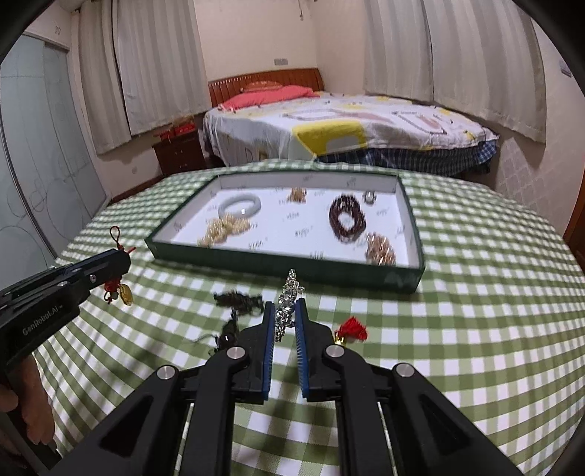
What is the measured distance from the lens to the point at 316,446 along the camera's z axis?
10.2 centimetres

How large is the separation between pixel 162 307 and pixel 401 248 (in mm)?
279

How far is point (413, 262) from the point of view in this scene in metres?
0.20

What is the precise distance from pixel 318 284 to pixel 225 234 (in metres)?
0.15

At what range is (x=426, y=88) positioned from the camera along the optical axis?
3.957ft

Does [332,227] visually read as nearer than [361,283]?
No

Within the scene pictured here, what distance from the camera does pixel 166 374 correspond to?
0.06 meters

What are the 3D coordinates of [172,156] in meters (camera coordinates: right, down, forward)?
(-1.136, -0.797, 1.865)

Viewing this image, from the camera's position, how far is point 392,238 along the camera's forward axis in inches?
10.18

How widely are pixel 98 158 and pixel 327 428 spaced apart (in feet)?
9.43

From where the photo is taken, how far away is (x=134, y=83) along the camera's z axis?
1.45 metres

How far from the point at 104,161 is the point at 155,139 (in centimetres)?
73.6

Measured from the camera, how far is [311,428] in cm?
11.3

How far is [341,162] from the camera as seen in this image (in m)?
0.60

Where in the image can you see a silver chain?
(287,298)

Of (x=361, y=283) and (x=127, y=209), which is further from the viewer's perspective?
(x=127, y=209)

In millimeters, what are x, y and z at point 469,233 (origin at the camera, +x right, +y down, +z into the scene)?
(249, -11, 250)

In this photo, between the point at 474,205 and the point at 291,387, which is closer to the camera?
the point at 291,387
